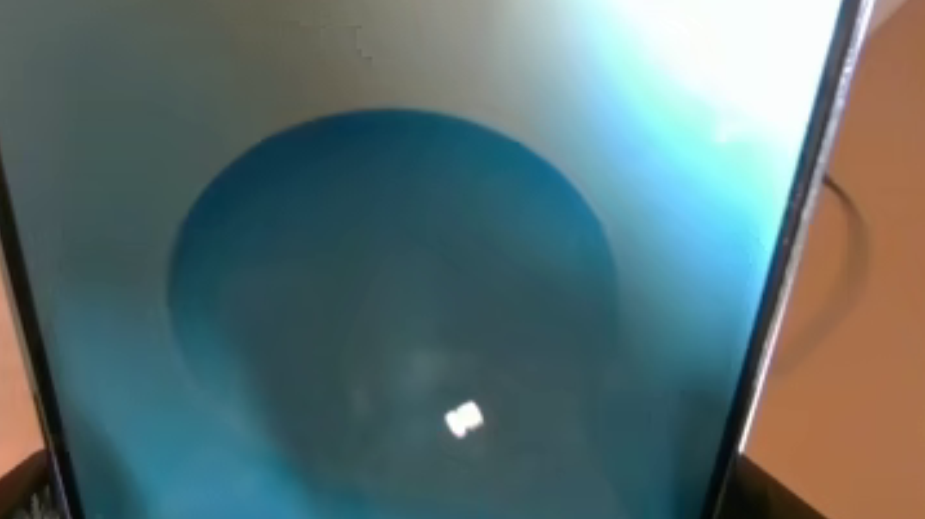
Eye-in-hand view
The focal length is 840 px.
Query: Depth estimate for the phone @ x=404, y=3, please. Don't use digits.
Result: six centimetres
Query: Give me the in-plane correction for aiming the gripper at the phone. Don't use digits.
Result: right by zero centimetres, up by six centimetres
